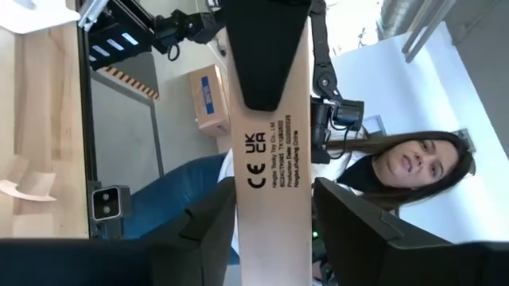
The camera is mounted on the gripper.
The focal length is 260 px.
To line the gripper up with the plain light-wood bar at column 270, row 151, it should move 0 centimeters to the left and 2 centimeters up.
